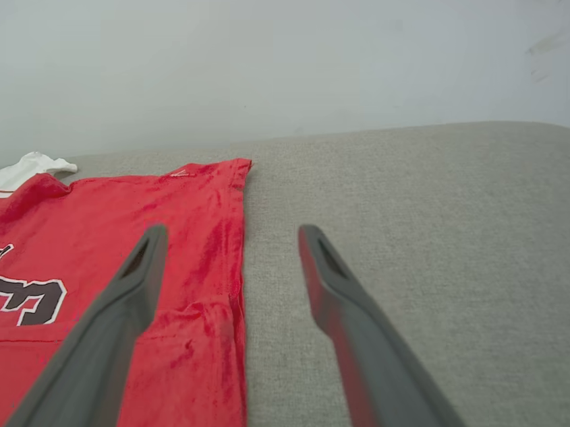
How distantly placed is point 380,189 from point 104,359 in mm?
282

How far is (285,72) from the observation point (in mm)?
535

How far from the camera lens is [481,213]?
284 millimetres

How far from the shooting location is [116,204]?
0.31 metres

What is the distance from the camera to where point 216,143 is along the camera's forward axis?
0.62 meters

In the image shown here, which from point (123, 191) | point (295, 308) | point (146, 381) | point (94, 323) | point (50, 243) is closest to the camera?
point (94, 323)

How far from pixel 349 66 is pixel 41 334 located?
528mm

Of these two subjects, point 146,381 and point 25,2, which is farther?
point 25,2

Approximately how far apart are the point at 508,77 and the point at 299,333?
1.795ft

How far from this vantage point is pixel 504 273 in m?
0.24

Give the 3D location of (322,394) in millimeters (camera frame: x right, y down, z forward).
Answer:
(20, 99, 183)

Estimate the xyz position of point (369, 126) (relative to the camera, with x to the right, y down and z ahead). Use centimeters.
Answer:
(14.2, -15.1, 59.8)

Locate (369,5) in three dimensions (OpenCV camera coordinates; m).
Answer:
(0.117, -0.291, 0.478)

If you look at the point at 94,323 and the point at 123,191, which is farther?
the point at 123,191

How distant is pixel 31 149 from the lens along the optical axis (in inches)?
24.69

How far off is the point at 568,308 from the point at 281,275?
17.5 cm

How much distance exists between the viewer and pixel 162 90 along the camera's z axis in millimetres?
547

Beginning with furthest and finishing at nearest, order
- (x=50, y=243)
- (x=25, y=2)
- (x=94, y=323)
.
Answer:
(x=25, y=2) → (x=50, y=243) → (x=94, y=323)

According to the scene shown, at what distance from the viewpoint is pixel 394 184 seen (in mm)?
314

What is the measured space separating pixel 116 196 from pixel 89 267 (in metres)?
0.10

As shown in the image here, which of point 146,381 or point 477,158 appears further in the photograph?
point 477,158

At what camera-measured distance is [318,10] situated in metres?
0.48

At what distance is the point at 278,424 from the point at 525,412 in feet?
0.41
